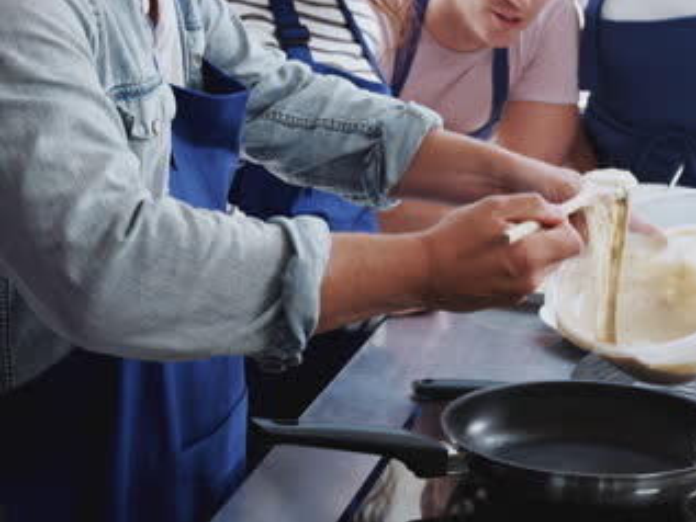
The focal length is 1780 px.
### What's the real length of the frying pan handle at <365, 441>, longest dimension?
around 0.17 meters

